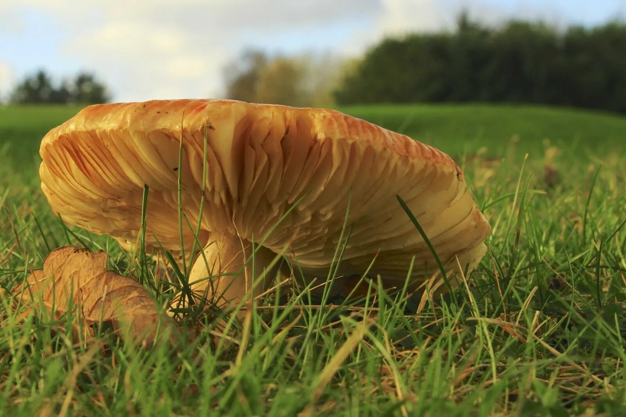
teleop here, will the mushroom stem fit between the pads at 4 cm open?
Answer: yes
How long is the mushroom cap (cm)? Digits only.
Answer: 14
